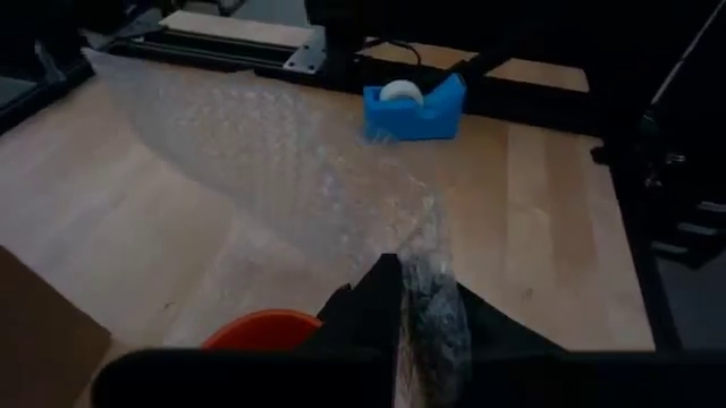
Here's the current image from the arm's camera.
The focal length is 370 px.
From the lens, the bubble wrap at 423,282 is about 8.6 cm away.
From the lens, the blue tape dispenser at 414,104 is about 42.9 cm away.
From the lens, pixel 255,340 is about 18.6 cm away.
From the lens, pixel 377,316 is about 6.8 cm away.
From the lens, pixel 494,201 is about 39.2 cm away.
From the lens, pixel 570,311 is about 30.8 cm away.
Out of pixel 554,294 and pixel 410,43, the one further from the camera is pixel 410,43.
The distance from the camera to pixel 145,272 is 32.5 cm.
